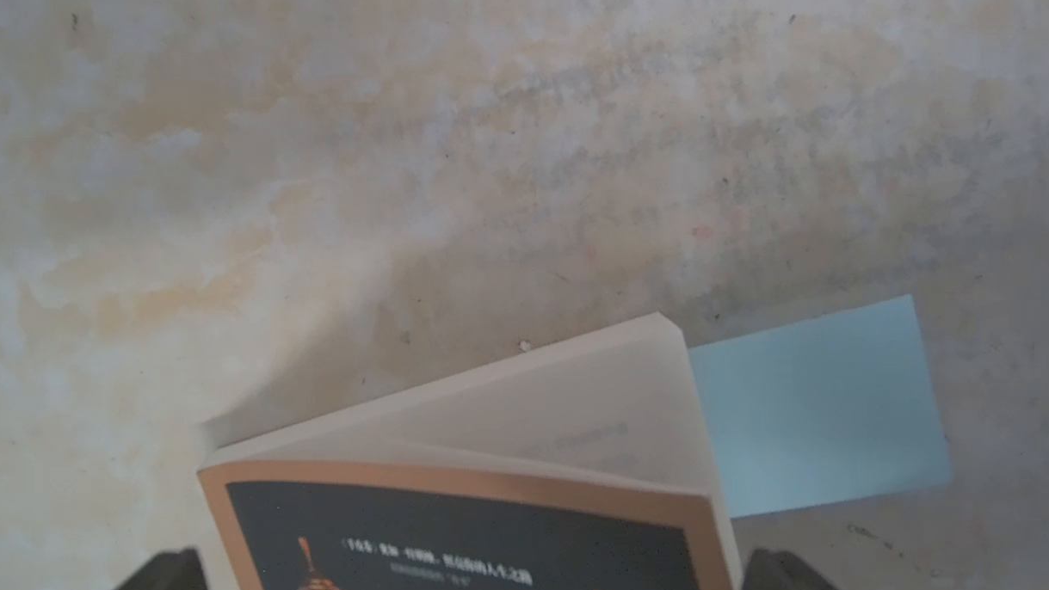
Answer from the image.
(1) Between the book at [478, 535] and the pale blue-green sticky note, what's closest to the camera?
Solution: the book
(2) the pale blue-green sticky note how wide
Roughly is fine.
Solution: ~7 cm
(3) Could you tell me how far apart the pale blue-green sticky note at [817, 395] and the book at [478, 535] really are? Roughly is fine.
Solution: ~11 cm
